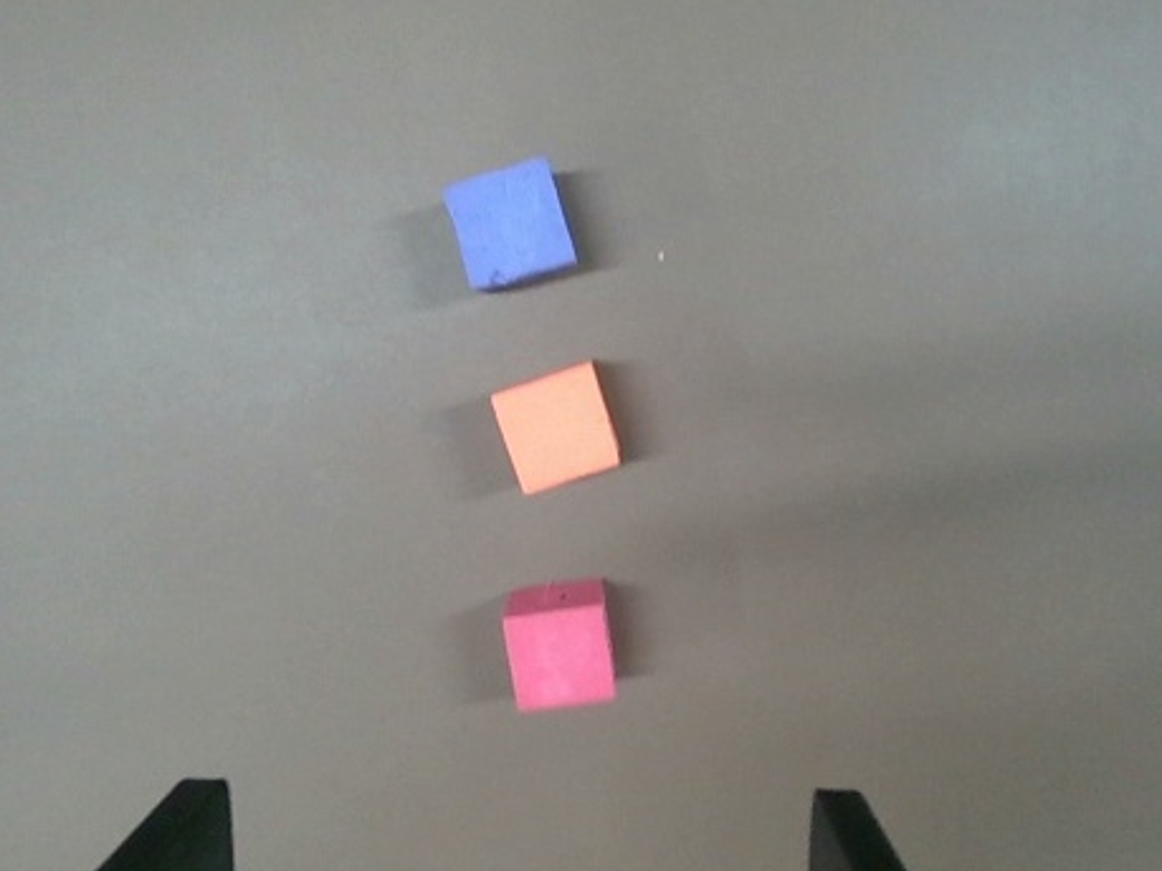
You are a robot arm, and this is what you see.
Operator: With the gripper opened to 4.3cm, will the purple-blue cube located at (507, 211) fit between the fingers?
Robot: No.
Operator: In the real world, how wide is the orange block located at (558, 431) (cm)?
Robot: 6.2
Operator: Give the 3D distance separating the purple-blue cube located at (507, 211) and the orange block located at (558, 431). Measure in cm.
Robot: 12.7
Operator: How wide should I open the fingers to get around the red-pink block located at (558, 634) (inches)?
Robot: 2.4
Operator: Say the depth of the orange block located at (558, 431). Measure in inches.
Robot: 22.4
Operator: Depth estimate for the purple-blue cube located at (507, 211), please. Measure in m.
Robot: 0.549
